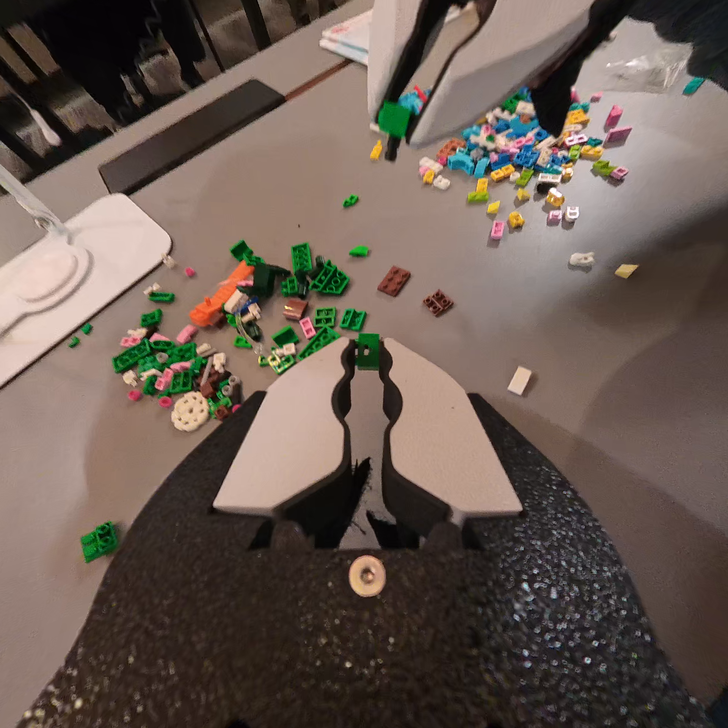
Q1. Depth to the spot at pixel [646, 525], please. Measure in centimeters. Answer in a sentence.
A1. The camera sees the spot at pixel [646, 525] at a depth of 14.7 cm.

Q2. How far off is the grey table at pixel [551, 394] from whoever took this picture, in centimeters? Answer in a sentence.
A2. Looking through the camera, the grey table at pixel [551, 394] is about 18.1 cm away.

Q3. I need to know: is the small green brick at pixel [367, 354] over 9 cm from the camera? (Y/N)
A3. Y

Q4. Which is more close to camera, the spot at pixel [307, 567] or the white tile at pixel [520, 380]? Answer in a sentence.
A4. Of the white tile at pixel [520, 380] and the spot at pixel [307, 567], the one nearer the lens is the spot at pixel [307, 567].

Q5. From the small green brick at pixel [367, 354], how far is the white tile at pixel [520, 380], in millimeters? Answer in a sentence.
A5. The distance separating the small green brick at pixel [367, 354] and the white tile at pixel [520, 380] is roughly 102 mm.

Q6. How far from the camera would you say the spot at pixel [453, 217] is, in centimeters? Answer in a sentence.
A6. The spot at pixel [453, 217] has a depth from the camera of 25.8 cm.

